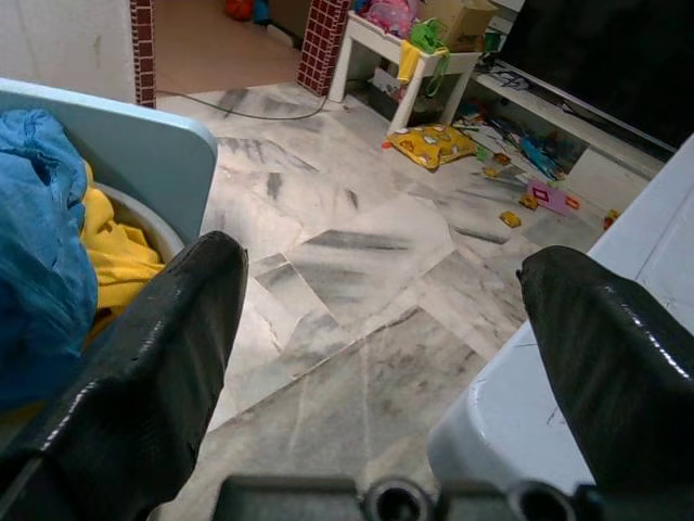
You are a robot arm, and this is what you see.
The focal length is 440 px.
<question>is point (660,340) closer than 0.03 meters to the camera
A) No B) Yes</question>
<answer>A</answer>
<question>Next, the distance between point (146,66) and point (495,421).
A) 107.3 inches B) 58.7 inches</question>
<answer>B</answer>
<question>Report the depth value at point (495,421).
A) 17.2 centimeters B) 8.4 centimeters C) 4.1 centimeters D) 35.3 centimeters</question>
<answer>A</answer>
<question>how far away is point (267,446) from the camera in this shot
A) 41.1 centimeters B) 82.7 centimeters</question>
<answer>B</answer>
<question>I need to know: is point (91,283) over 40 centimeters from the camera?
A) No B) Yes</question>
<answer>A</answer>
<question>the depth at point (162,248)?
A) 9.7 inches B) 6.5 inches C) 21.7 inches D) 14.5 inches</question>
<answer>D</answer>
